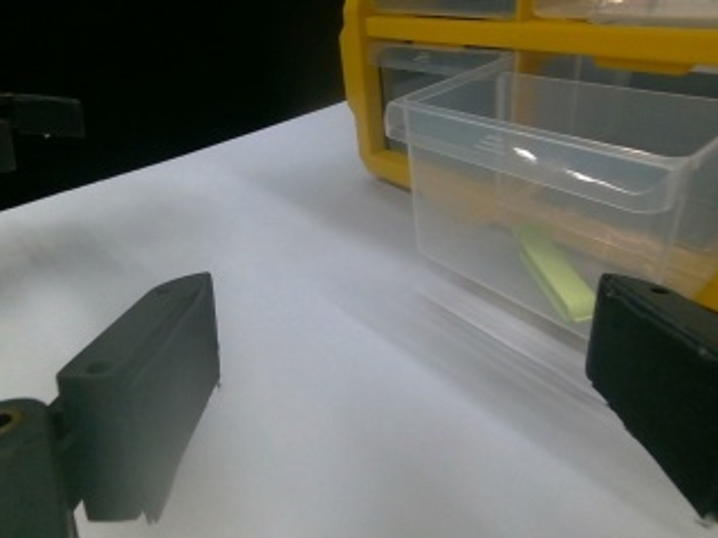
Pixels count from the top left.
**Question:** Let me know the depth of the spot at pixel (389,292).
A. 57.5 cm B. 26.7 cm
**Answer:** B

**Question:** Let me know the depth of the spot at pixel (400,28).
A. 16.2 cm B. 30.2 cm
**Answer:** B

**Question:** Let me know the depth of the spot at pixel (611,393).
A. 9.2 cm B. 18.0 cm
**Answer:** A

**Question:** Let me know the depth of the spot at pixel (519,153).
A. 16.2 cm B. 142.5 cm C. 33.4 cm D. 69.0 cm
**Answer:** A

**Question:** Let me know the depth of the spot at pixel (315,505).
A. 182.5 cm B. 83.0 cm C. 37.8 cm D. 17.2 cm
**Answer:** D

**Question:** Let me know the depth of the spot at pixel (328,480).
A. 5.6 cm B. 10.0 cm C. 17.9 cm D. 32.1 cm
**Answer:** C

